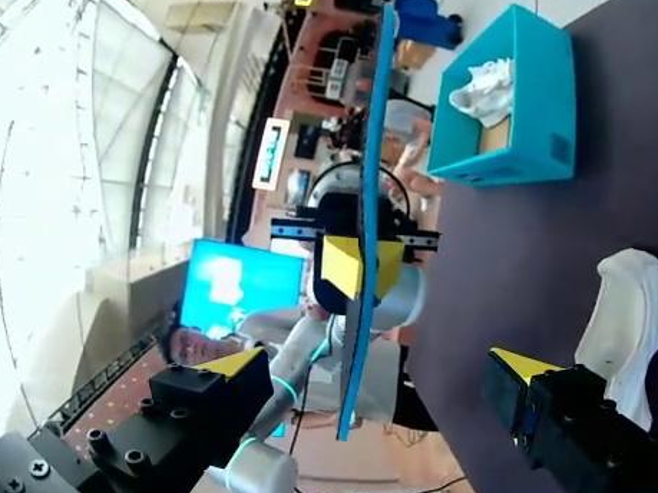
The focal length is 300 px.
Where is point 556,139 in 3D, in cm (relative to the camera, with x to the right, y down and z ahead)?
(34.2, -16.7, 34.4)

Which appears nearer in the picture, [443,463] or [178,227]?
[443,463]

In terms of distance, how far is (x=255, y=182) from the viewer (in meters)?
6.785

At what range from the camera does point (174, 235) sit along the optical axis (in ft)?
19.462

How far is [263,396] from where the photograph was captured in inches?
4.23

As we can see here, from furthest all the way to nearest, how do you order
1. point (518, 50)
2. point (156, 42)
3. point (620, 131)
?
point (156, 42), point (518, 50), point (620, 131)

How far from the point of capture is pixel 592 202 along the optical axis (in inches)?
12.23

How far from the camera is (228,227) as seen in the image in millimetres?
6789

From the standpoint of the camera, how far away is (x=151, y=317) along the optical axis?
5080 millimetres

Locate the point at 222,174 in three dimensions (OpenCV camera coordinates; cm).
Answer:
(-238.4, -156.7, 627.9)

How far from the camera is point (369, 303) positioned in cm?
14.1

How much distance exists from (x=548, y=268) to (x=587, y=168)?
18.1 centimetres

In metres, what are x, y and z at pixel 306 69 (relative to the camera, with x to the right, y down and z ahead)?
(-0.658, -3.972, 5.999)

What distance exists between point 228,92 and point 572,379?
691.2cm

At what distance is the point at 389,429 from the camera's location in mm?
3077

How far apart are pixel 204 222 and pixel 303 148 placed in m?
2.771

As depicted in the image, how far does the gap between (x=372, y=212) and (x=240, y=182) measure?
7126 millimetres

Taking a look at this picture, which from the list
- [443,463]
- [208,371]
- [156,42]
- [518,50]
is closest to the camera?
[208,371]

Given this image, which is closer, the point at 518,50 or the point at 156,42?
the point at 518,50

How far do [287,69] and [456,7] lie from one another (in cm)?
438.9

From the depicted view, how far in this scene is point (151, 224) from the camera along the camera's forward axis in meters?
5.356

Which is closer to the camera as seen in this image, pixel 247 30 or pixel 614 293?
pixel 614 293

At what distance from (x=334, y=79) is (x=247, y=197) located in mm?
3298
